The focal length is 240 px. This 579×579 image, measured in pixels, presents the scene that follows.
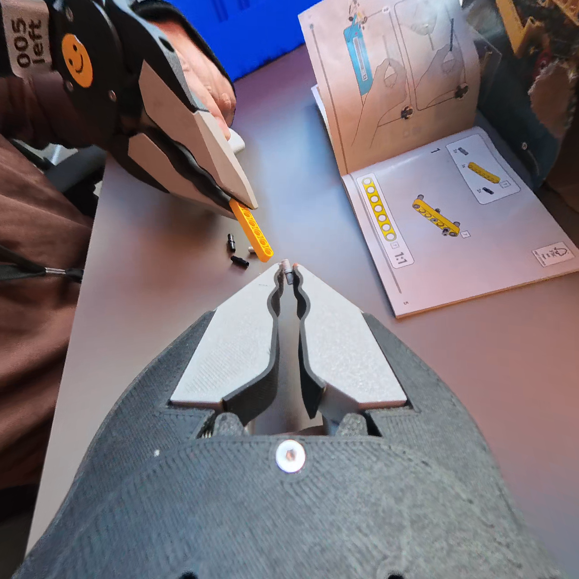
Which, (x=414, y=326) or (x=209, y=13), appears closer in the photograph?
(x=414, y=326)

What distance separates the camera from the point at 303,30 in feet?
0.59

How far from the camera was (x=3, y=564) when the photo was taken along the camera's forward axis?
0.20 metres

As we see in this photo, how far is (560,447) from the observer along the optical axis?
4.34 inches

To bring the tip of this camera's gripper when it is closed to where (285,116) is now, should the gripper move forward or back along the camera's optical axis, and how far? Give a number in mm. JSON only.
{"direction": "forward", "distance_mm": 95}

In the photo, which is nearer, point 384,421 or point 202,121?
point 384,421

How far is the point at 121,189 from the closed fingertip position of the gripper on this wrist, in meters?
0.26

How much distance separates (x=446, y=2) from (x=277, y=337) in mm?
246

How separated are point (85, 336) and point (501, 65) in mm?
371

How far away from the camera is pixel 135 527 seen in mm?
41

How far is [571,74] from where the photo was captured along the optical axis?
0.373ft

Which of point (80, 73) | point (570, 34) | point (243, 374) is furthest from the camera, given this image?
point (80, 73)

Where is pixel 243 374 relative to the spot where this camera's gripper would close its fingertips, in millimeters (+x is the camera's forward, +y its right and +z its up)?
(-82, -13, -39)

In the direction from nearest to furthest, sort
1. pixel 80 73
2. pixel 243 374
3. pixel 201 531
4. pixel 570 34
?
pixel 201 531, pixel 243 374, pixel 570 34, pixel 80 73

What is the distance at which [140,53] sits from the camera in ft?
0.47

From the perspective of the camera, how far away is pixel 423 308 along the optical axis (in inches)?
5.71

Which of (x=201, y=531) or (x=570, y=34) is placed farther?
(x=570, y=34)

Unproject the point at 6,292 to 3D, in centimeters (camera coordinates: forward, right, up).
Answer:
(23.1, -26.9, -0.3)

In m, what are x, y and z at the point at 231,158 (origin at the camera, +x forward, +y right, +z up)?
(0.160, -0.039, 0.086)

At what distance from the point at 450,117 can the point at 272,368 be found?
21.5 cm

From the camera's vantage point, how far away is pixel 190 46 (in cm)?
18.5

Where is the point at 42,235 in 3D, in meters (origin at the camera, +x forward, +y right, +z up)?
(0.266, -0.271, 0.060)

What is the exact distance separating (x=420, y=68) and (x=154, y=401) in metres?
0.24

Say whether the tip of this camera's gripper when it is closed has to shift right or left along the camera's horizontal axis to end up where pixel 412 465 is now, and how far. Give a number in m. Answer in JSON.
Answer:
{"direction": "right", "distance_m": 0.025}

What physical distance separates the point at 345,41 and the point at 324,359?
0.22 m

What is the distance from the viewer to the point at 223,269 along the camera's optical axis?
0.659ft

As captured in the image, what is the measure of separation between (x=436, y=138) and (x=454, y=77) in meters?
0.03
